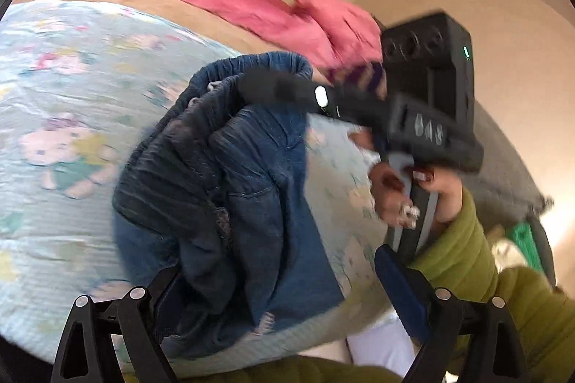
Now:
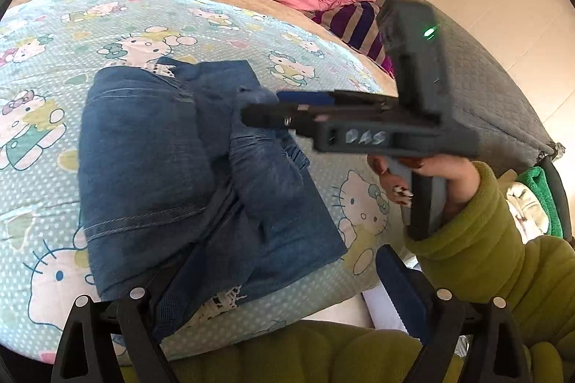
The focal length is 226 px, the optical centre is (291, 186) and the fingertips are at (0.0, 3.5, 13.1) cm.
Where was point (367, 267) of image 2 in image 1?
[357, 315]
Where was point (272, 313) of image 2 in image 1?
[285, 343]
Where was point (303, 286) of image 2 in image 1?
[310, 325]
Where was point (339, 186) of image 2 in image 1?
[341, 248]
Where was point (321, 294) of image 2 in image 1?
[321, 332]
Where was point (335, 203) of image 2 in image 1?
[337, 261]
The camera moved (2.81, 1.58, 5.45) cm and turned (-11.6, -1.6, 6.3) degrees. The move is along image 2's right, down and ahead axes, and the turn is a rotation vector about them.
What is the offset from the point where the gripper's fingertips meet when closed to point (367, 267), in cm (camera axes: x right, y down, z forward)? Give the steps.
In image 1: (357, 315)
Lens distortion: too large to triangulate
Depth ~ 22.5 cm
Right of the camera ~ 8.3 cm
Down from the camera ~ 8.9 cm
From the fingertips = (right, down, depth) - fingertips = (8.3, 8.9, 22.5) - (0.0, 3.5, 13.1) = (8.3, 5.4, 9.4) cm
Would the fingertips close on that exact spot? no
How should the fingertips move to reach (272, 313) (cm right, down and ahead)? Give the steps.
In image 1: (285, 343)
Lens distortion: too large to triangulate
Depth ~ 14.8 cm
Right of the camera ~ -1.4 cm
Down from the camera ~ 9.4 cm
From the fingertips = (right, down, depth) - fingertips = (-1.4, 9.4, 14.8) - (0.0, 3.5, 13.1) = (-1.4, 5.9, 1.7) cm
Would the fingertips close on that exact spot? no
